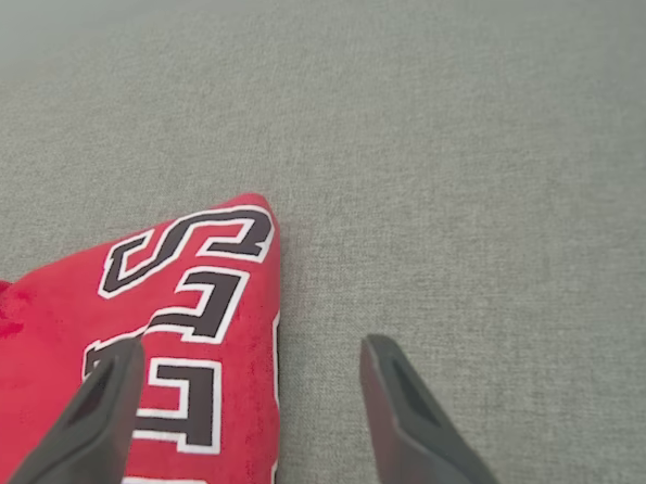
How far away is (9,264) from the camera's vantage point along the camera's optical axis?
0.25 m

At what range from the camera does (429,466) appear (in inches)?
2.95

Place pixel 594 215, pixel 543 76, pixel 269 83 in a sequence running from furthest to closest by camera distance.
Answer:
pixel 269 83
pixel 543 76
pixel 594 215

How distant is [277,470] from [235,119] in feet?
0.54

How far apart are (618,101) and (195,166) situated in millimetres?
164

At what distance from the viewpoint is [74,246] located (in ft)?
0.80

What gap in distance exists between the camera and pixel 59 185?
0.28m

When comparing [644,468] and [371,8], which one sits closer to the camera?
[644,468]

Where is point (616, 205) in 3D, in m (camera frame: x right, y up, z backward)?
(0.088, 0.010, -0.179)

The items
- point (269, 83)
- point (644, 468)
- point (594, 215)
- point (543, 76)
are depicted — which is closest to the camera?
point (644, 468)

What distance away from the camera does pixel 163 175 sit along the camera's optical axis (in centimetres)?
25.0

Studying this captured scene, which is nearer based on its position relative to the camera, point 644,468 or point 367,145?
point 644,468

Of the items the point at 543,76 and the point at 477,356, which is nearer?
the point at 477,356

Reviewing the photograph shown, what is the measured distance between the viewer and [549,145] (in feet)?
0.65

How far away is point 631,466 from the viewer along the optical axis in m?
0.14

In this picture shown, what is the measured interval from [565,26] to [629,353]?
0.445 feet

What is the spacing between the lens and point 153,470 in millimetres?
130

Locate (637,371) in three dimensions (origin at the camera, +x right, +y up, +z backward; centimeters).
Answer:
(8.3, -3.5, -15.0)

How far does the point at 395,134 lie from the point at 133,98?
0.529 ft

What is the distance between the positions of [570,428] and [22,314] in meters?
0.19

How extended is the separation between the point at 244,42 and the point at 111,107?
0.08m

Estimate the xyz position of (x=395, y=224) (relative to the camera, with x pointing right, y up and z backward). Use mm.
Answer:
(25, 6, -197)

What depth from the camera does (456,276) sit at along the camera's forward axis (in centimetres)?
17.9
